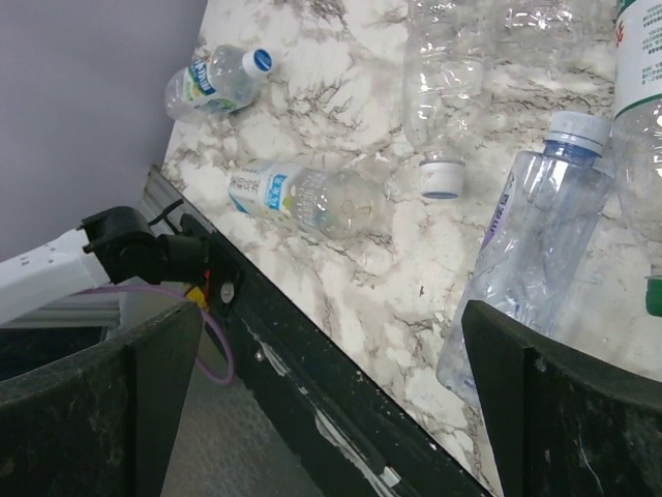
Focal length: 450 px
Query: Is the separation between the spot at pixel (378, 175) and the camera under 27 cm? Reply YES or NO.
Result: NO
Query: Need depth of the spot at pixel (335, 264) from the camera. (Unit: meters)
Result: approximately 0.439 m
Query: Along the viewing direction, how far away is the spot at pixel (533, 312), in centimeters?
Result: approximately 25.2 cm
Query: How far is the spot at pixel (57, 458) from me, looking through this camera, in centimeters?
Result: approximately 7.6 cm
